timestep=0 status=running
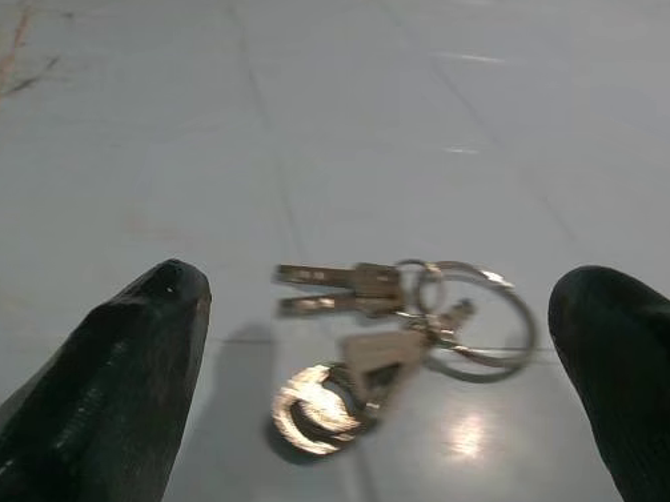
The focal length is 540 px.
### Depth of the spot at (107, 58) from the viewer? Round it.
About 26cm.

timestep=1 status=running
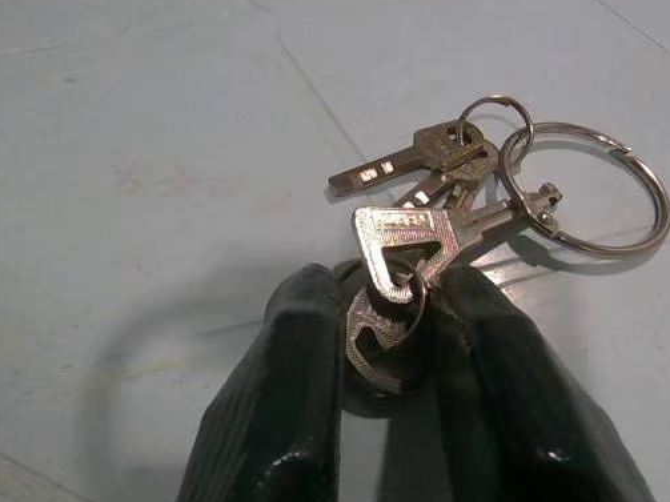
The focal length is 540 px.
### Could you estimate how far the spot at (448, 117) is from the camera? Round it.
14cm or so.

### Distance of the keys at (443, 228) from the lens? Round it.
About 12cm.

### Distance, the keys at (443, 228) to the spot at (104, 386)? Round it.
It comes to 8cm.

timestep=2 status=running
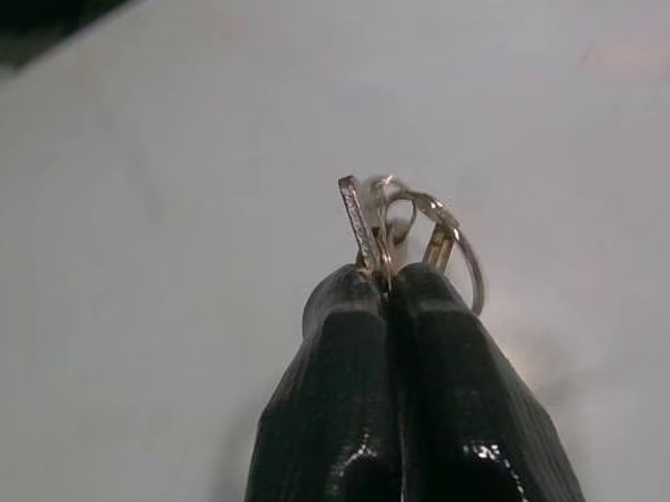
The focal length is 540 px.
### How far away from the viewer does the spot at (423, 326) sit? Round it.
Maybe 7cm.

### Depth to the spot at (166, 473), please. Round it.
Its depth is about 14cm.

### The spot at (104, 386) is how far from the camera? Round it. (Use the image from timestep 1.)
Depth: 10cm.

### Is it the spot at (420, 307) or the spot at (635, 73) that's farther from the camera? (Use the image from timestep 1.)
Farther: the spot at (635, 73)

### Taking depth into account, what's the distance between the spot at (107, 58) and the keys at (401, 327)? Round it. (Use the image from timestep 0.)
Looks like 20cm.

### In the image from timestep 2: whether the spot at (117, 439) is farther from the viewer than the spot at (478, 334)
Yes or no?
Yes.

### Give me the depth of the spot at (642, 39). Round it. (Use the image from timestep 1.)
Its depth is about 17cm.

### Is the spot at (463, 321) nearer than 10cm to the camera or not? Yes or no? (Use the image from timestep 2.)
Yes.

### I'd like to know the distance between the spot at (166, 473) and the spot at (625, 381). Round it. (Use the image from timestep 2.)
Around 13cm.

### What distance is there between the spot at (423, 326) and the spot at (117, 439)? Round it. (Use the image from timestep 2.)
12cm

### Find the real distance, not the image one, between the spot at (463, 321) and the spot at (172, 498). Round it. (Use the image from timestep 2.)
It comes to 10cm.

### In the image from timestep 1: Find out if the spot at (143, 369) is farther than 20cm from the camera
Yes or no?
No.

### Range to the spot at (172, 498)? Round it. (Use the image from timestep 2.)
About 14cm.

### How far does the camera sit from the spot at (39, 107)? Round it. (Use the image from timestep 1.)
14cm or so.

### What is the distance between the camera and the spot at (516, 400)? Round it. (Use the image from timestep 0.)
About 15cm from the camera.

